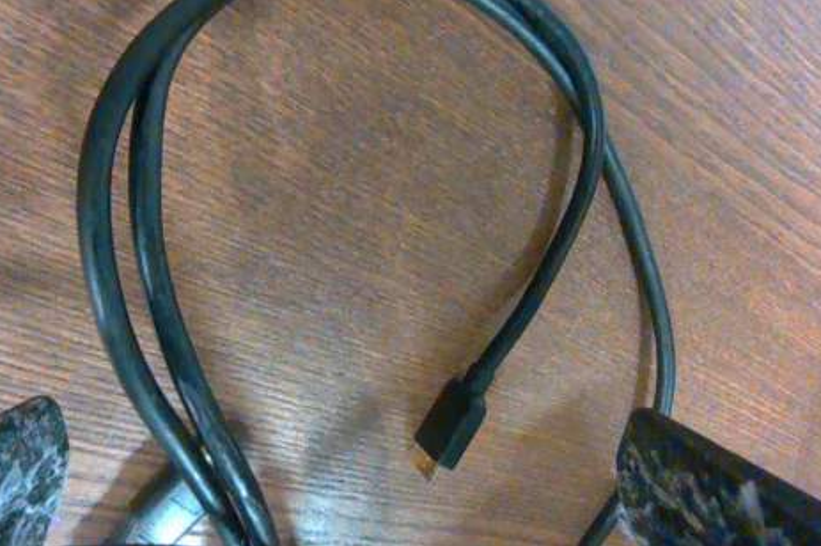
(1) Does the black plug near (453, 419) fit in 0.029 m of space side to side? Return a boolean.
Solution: True
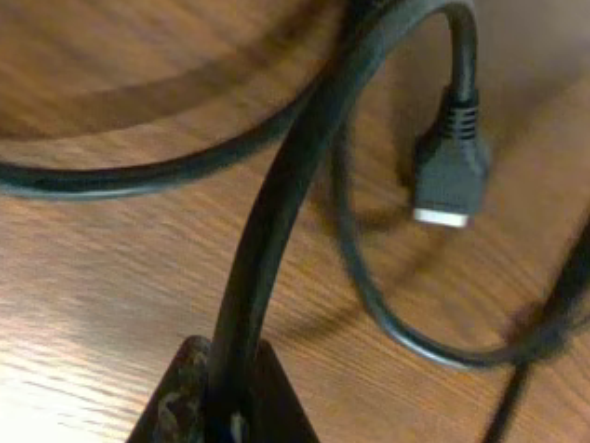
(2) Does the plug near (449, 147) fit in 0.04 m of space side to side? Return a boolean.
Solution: True
